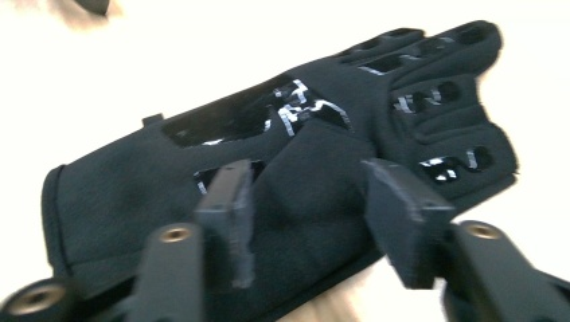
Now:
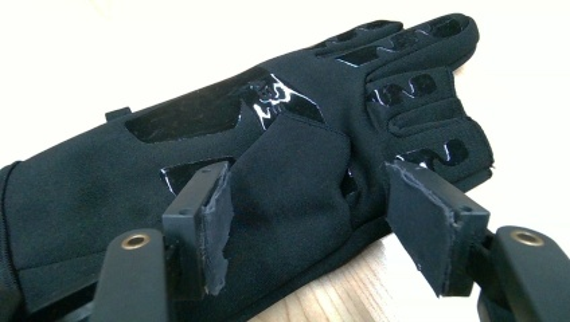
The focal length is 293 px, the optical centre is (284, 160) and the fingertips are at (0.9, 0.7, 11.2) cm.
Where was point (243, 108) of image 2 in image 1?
[272, 114]
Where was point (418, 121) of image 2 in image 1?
[443, 128]
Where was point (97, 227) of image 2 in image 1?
[139, 226]
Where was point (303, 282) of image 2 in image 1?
[332, 283]
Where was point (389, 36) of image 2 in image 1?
[412, 44]
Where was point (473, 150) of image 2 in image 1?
[497, 157]
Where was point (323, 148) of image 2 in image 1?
[350, 154]
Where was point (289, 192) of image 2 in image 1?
[317, 197]
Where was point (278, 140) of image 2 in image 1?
[306, 146]
